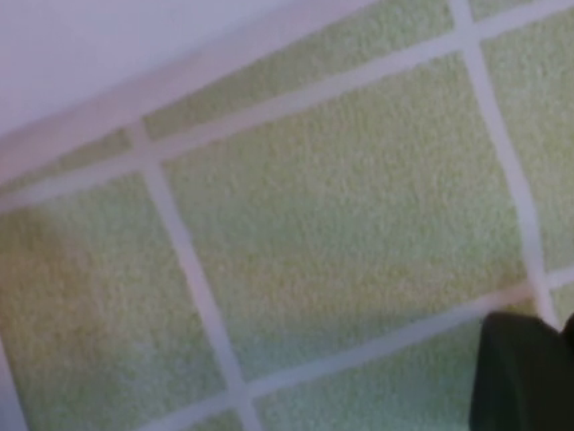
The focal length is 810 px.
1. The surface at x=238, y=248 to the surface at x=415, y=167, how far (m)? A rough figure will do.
0.03 m
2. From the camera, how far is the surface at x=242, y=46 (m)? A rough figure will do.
0.11 m
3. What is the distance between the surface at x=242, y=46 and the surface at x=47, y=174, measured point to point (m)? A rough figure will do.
0.03 m
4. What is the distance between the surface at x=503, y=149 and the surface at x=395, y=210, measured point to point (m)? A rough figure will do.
0.02 m
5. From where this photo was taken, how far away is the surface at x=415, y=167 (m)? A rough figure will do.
0.12 m
